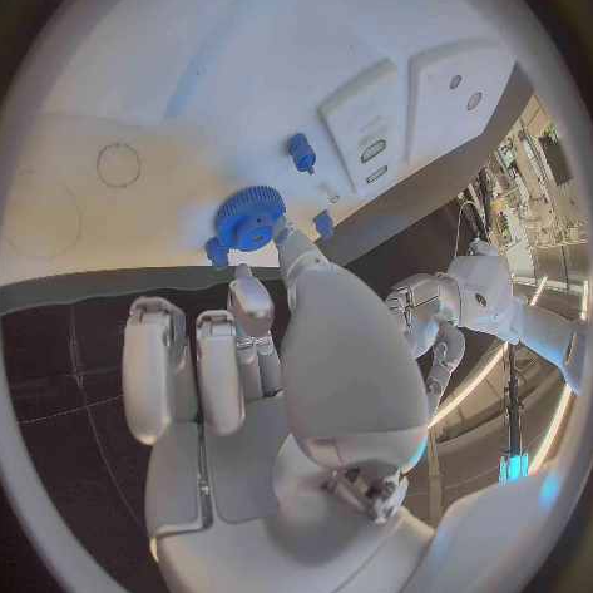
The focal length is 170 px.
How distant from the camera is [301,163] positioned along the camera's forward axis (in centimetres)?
9.1

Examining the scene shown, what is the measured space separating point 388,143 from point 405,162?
6.0 centimetres

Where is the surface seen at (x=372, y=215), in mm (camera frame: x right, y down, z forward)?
(137, -116, 272)

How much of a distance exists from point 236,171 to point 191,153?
0.031 meters

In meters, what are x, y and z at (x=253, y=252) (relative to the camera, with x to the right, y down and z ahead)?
(-0.054, -0.045, 0.209)

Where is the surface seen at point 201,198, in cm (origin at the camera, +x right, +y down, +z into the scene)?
(-6.4, -5.3, 9.5)

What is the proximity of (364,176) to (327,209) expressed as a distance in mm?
60

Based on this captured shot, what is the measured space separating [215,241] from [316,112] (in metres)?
0.115

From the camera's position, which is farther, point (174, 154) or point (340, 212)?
point (340, 212)

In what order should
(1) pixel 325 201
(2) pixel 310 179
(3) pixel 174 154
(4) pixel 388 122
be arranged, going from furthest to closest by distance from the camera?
1. (1) pixel 325 201
2. (2) pixel 310 179
3. (4) pixel 388 122
4. (3) pixel 174 154

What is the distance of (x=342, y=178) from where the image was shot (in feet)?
0.476

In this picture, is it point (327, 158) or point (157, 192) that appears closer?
point (157, 192)

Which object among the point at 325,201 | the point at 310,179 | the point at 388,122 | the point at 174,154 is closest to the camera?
the point at 174,154

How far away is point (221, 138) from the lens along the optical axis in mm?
68

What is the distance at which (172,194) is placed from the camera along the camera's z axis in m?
0.079

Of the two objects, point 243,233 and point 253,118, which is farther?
point 243,233

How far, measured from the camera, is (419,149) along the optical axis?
12.5 cm

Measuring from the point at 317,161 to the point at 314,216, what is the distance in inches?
3.14

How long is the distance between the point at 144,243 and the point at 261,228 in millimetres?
95

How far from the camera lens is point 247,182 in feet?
0.342

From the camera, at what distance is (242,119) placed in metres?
0.064

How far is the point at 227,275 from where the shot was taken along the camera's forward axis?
0.221 m

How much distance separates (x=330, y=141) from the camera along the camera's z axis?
0.098 metres
